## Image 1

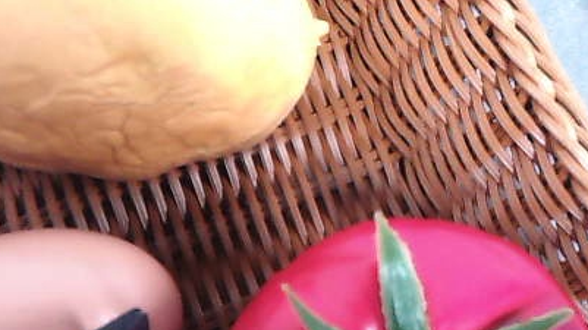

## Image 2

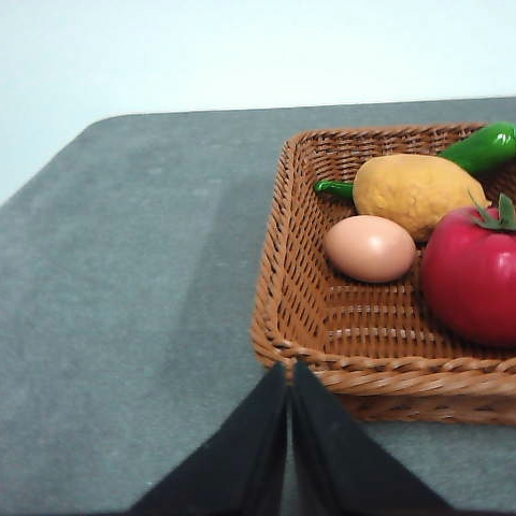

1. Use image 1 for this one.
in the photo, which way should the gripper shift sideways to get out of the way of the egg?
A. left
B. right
B. right
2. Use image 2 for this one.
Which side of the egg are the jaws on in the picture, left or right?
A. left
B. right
A. left
